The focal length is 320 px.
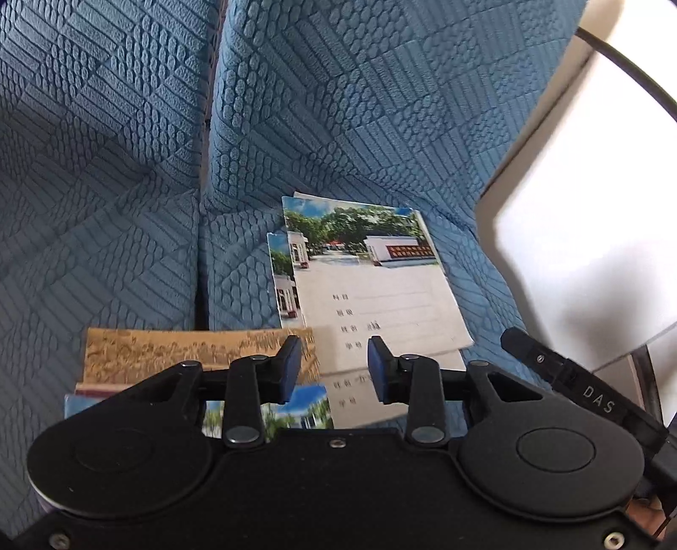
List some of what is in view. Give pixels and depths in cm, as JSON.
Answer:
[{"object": "tan patterned book", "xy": [169, 351], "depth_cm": 21.3}, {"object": "top exercise book", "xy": [372, 288], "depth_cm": 31.6}]

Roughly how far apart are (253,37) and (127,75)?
12.4 centimetres

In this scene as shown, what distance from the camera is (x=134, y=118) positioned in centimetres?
23.6

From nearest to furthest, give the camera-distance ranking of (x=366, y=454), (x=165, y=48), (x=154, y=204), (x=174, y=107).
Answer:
(x=366, y=454)
(x=165, y=48)
(x=174, y=107)
(x=154, y=204)

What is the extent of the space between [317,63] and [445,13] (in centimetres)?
13.0

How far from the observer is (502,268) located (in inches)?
19.47

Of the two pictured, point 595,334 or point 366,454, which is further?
point 595,334

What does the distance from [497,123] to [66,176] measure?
50.6 centimetres

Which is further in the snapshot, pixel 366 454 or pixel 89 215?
pixel 89 215

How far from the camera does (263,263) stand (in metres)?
0.300

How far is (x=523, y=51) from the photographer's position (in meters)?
0.242

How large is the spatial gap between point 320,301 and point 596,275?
1.232ft

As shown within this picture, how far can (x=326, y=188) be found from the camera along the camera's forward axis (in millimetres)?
353

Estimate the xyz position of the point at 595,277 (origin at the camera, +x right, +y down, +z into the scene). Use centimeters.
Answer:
(36.3, 1.7, 32.6)

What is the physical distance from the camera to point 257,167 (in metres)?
0.295

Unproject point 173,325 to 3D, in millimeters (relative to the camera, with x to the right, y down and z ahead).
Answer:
(-130, 49, 234)

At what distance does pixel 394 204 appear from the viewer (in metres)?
0.399

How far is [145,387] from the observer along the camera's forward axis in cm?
7.4
